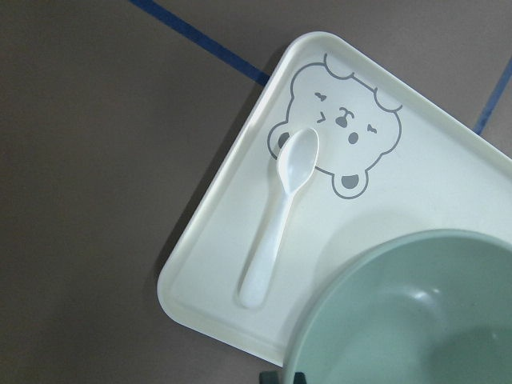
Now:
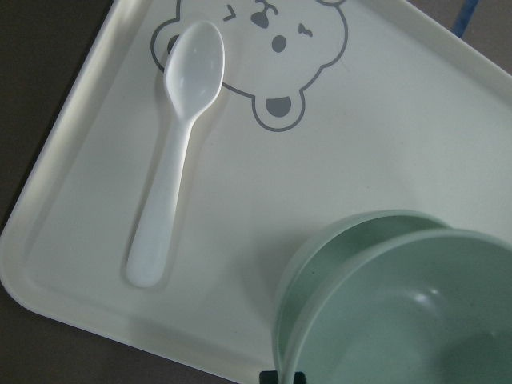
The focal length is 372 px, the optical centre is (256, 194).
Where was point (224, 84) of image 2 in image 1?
[315, 167]
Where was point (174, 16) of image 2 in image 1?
[284, 119]
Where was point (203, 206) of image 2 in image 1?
[293, 250]
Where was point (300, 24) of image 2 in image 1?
[368, 124]
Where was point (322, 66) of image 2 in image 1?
[381, 154]
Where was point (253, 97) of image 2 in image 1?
[333, 175]
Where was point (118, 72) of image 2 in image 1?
[244, 157]
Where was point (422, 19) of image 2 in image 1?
[454, 122]
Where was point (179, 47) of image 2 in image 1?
[290, 145]
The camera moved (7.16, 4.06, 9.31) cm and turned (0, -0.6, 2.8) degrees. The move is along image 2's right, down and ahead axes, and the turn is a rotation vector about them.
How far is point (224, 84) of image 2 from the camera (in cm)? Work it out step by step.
Same point in image 1: (315, 167)
Lens distortion: small
With the camera's turn undone = (315, 167) rotated by (0, 0.6, -2.8) degrees = (318, 164)
Disparity in x = 318 − 224 = 94 px
Pixels from centre = 318 − 256 = 62 px
Depth = (focal length × move right − pixels from centre × move ahead) ÷ disparity = (372 × 7.16 − 62 × 9.31) ÷ 94 = (2663.52 − 577.22) ÷ 94 = 2086.3 ÷ 94 = 22.2 cm
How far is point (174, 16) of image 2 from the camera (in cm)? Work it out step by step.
Same point in image 1: (284, 119)
Lens distortion: small
With the camera's turn undone = (284, 119) rotated by (0, 0.6, -2.8) degrees = (284, 118)
Disparity in x = 284 − 174 = 110 px
Pixels from centre = 284 − 256 = 28 px
Depth = (focal length × move right − pixels from centre × move ahead) ÷ disparity = (372 × 7.16 − 28 × 9.31) ÷ 110 = (2663.52 − 260.68) ÷ 110 = 2402.84 ÷ 110 = 21.8 cm
